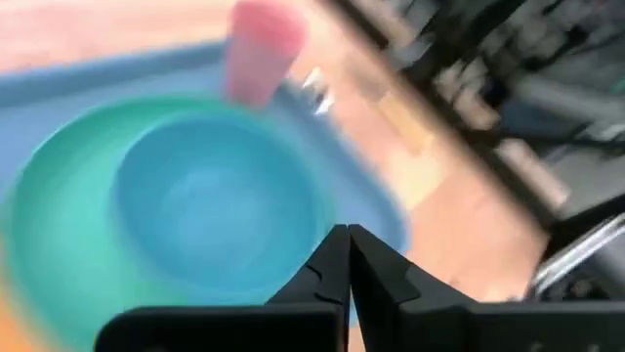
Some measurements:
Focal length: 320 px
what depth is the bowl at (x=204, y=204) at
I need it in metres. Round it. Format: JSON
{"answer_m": 0.27}
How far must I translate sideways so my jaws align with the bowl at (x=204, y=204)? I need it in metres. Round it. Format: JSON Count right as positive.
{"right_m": -0.11}
